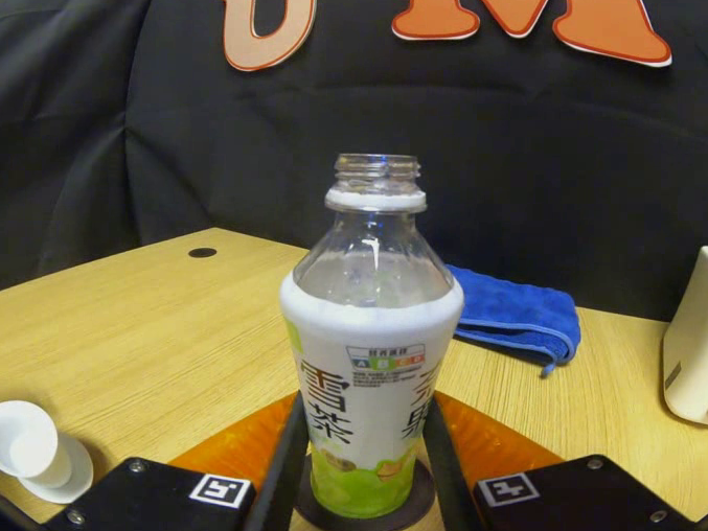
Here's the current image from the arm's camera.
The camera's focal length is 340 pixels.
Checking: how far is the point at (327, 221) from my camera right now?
0.553 m.
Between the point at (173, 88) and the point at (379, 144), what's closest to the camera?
The point at (379, 144).
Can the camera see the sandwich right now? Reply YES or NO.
NO.
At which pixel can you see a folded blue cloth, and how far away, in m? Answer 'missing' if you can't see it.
(518, 314), 0.326 m
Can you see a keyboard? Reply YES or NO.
NO.
